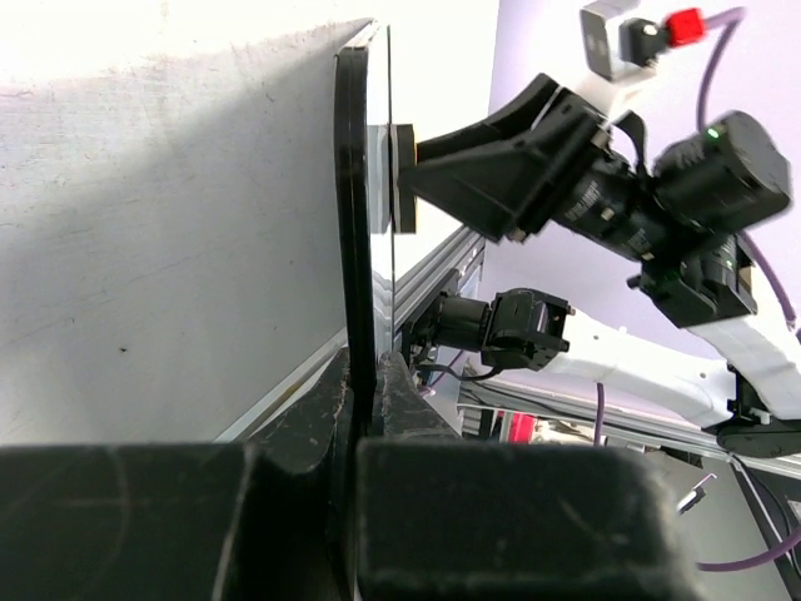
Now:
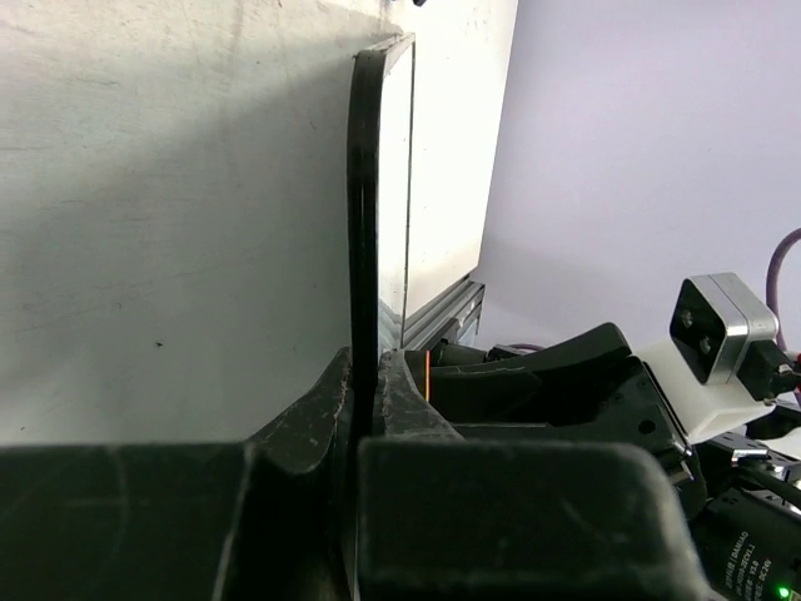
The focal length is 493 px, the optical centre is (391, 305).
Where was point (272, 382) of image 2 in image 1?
[254, 364]
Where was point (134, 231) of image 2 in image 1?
[77, 243]
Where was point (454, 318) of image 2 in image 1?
[455, 268]
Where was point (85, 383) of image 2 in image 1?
[47, 399]
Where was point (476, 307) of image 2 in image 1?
[478, 253]
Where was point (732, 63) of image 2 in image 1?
out of view
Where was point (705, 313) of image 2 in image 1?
moved
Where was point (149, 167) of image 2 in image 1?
[84, 175]
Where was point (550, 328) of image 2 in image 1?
[554, 272]
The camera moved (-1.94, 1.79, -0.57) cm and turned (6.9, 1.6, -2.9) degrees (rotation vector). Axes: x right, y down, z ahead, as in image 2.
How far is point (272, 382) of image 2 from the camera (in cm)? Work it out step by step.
Same point in image 1: (254, 364)
Lens distortion: small
Corrected for the turn = (254, 364) rotated by (-6.9, -1.6, 2.9) degrees = (232, 418)
Shift in x = 232 - 272 = -40 px
Pixels from centre = 232 - 391 = -159 px
Depth = (focal length * move right - pixels from centre * move ahead) / shift = (493 * (-1.94) - (-159) * (-0.57)) / (-40) = (-956.42 - 90.63) / (-40) = -1047.05 / (-40) = 26.2 cm
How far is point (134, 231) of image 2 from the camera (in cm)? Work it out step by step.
Same point in image 1: (77, 243)
Lens distortion: small
Corrected for the turn = (77, 243) rotated by (-6.9, -1.6, 2.9) degrees = (63, 286)
Shift in x = 63 - 134 = -71 px
Pixels from centre = 63 - 391 = -328 px
Depth = (focal length * move right - pixels from centre * move ahead) / shift = (493 * (-1.94) - (-328) * (-0.57)) / (-71) = (-956.42 - 186.96) / (-71) = -1143.38 / (-71) = 16.1 cm
